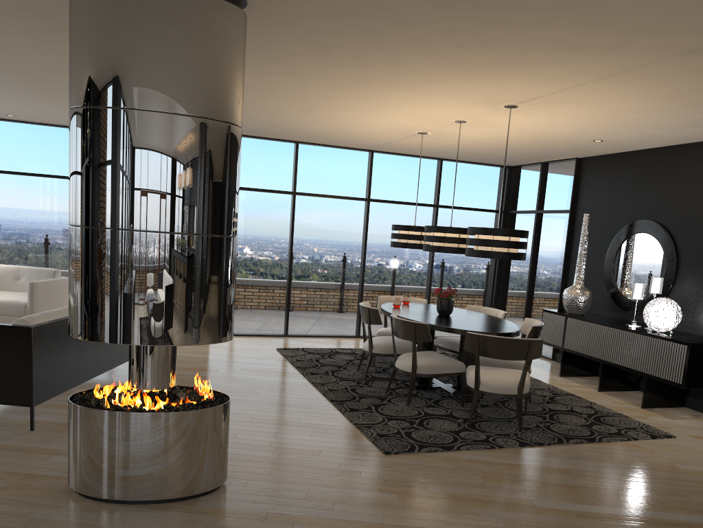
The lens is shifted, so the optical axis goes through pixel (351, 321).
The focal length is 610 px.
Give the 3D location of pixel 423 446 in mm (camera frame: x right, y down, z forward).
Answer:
(540, 927, 4522)

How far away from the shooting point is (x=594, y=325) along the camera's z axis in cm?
683

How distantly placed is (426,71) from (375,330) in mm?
5208

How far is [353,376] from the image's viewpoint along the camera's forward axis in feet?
21.5

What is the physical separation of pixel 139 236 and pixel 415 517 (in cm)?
213

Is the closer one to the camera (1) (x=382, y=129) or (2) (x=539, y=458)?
(2) (x=539, y=458)

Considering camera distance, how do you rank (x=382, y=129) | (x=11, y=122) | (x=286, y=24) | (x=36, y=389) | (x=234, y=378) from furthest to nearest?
(x=11, y=122)
(x=382, y=129)
(x=234, y=378)
(x=36, y=389)
(x=286, y=24)

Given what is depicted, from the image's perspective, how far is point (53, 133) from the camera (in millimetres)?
8487

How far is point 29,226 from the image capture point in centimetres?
858

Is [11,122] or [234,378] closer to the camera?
[234,378]

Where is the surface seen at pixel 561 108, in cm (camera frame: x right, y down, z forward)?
(181, -184, 522)

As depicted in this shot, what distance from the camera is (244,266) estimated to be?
8437 mm

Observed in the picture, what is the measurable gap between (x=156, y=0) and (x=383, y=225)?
6.20 m

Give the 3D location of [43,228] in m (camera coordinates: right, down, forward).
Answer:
(-4.39, -1.33, 8.65)

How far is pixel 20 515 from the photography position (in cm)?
311

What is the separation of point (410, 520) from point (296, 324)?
5.64 meters

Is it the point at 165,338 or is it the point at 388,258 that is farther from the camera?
the point at 388,258

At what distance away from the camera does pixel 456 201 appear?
30.4ft

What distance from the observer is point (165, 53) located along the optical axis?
2974 mm

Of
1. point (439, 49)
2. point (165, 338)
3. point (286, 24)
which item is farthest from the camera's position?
point (439, 49)

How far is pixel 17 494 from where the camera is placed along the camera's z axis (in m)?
3.34

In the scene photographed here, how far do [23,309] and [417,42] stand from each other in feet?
17.7

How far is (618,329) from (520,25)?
13.4ft
